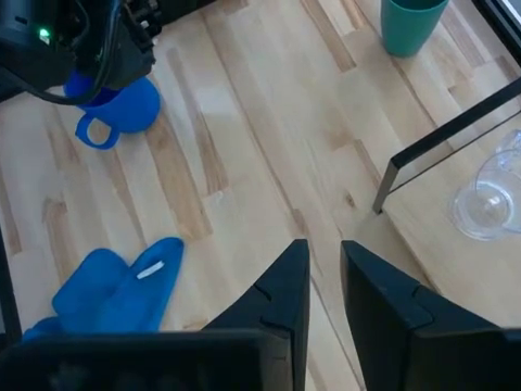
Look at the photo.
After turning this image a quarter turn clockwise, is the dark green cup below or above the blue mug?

below

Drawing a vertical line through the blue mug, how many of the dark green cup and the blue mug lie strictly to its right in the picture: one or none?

one

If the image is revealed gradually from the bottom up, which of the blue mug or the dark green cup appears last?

the dark green cup

